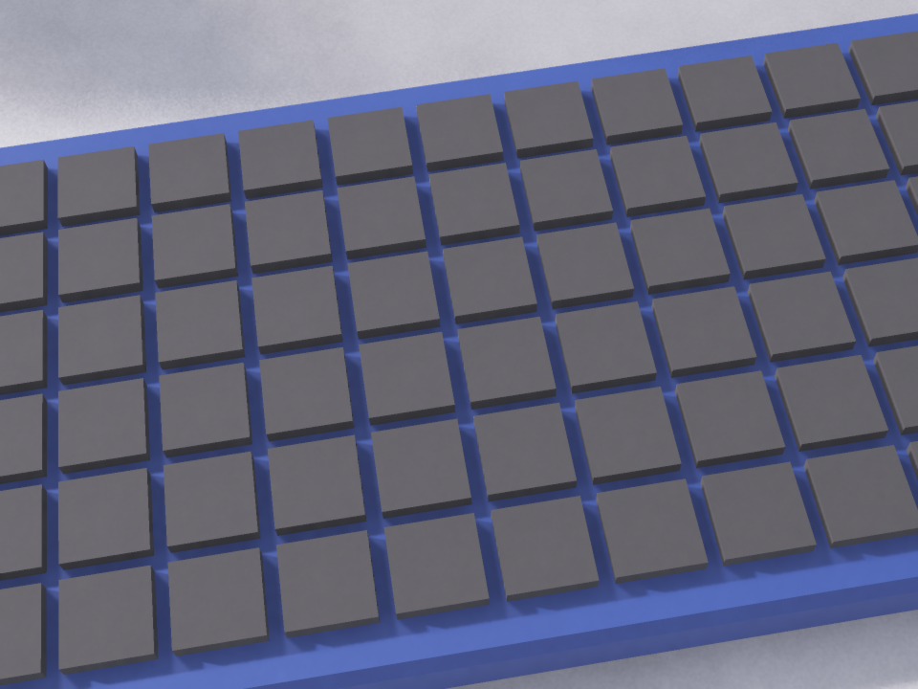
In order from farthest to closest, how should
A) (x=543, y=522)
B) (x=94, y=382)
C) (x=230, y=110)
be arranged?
(x=230, y=110), (x=94, y=382), (x=543, y=522)

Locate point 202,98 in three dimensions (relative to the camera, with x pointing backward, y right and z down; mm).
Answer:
(-311, -60, -57)

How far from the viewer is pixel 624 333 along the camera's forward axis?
25.4 cm

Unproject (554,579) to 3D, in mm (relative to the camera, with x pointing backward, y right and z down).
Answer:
(-229, 16, 40)

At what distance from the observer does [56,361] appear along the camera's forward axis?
25.9 centimetres

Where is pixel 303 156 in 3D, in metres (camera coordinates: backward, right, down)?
(-0.279, -0.032, -0.039)

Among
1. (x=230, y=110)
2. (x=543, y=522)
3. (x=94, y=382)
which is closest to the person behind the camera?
(x=543, y=522)

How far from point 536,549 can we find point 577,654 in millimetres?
19

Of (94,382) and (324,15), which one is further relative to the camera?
(324,15)

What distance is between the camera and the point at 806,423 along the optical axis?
242 mm

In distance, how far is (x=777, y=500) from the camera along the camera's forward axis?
0.23 m

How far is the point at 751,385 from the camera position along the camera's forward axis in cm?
24.7

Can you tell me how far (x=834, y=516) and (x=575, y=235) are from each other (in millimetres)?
74

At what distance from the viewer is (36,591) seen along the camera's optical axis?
9.12 inches

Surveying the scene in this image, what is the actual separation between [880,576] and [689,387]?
0.05m

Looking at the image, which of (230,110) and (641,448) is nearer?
(641,448)

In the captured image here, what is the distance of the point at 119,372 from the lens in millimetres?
256

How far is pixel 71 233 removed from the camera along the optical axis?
27.1 cm

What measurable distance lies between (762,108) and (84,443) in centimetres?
15.2

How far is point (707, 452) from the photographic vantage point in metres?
0.24

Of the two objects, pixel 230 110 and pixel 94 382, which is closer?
pixel 94 382

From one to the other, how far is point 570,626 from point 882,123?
0.13 m

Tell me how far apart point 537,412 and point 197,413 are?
0.207ft
